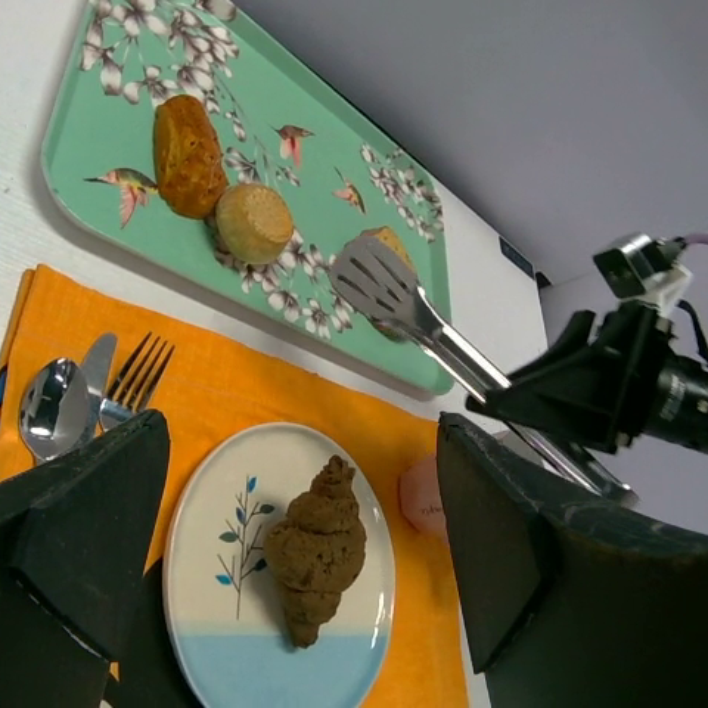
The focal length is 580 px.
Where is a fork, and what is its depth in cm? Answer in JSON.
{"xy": [133, 387], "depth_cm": 35.8}
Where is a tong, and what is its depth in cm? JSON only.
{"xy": [369, 276], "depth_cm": 38.5}
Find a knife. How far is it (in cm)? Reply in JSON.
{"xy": [98, 362], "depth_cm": 35.1}
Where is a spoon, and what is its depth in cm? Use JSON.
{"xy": [55, 406], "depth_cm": 31.3}
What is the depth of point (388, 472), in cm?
51.3
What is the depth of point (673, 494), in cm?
77.1
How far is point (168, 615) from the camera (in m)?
0.322
